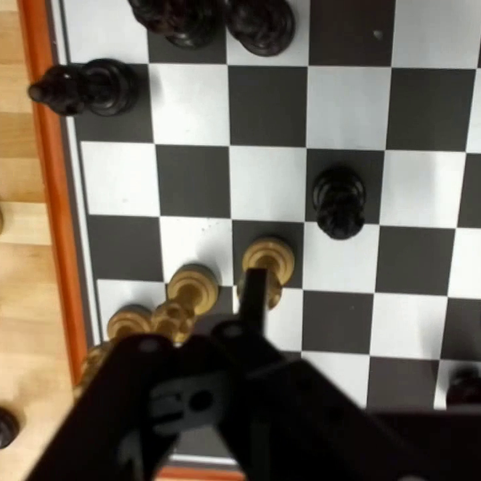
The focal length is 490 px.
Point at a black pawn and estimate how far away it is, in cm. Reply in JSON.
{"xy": [339, 189], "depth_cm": 23.3}
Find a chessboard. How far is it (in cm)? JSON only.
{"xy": [461, 97], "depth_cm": 23.7}
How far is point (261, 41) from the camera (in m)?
0.196
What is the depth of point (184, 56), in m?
0.242
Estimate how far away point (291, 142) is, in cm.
25.1
